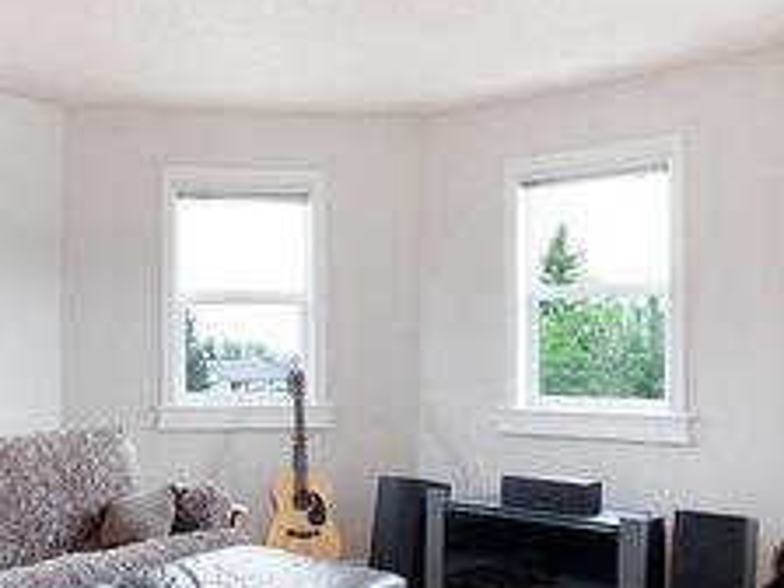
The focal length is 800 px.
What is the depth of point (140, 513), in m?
3.244
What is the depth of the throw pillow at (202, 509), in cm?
336.6
